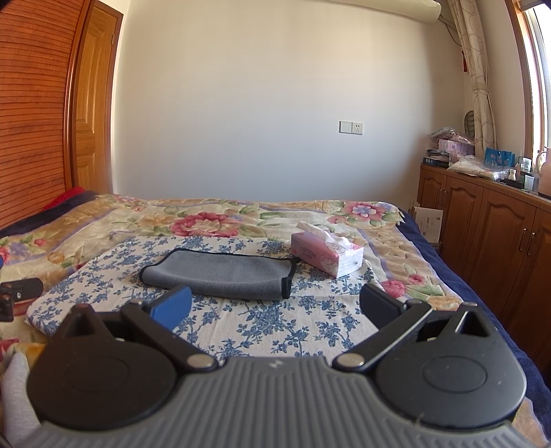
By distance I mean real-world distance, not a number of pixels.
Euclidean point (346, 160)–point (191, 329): 1.70 m
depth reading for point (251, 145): 1.81 m
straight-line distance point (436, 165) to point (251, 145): 1.38 m
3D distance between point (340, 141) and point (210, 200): 1.09 m
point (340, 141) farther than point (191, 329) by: 1.40 m
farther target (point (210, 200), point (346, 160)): point (346, 160)
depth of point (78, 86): 1.24 m
